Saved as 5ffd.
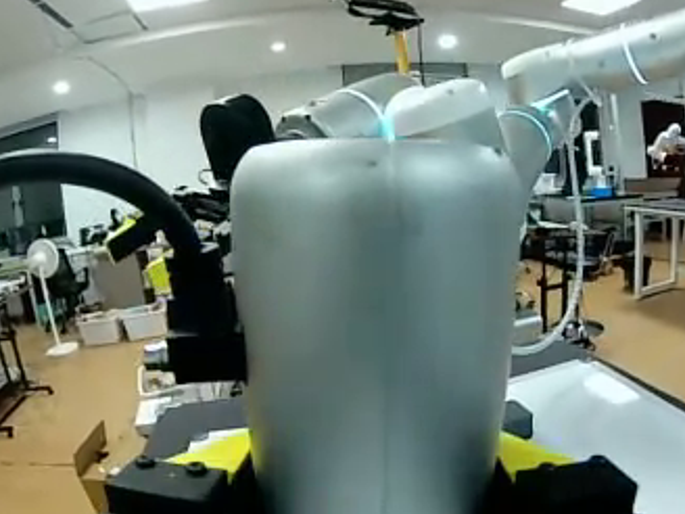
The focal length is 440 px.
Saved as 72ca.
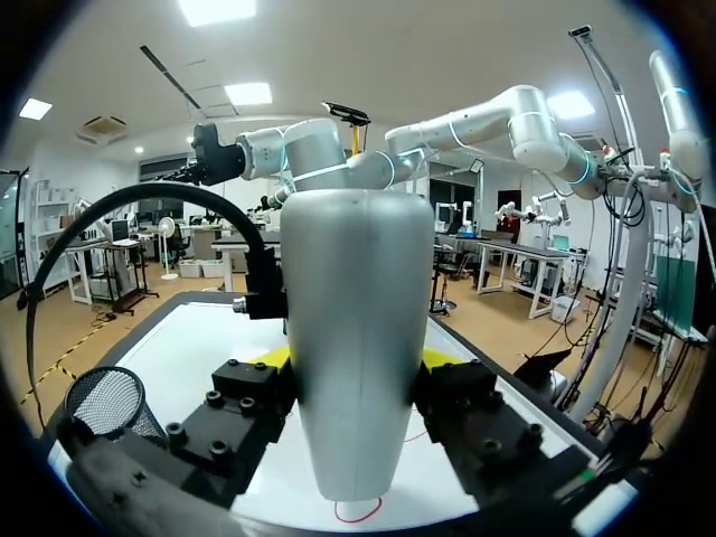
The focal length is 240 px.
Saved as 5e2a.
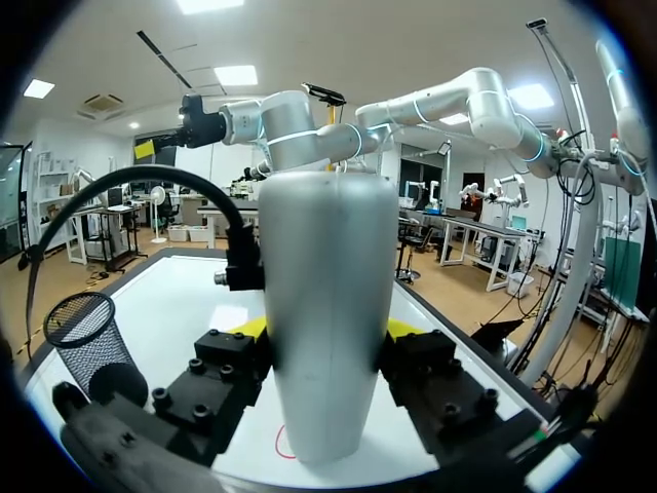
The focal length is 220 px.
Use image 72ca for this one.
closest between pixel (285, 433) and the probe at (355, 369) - the probe at (355, 369)
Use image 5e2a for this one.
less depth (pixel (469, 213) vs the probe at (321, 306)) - the probe at (321, 306)
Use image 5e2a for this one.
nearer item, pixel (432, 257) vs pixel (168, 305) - pixel (168, 305)
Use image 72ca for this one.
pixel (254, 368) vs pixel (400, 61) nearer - pixel (254, 368)
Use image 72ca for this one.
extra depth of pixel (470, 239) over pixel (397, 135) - 3.08 m
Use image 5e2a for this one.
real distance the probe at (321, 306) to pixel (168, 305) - 0.34 m
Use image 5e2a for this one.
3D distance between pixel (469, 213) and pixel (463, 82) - 5.47 m
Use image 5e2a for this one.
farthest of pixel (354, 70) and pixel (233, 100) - pixel (233, 100)
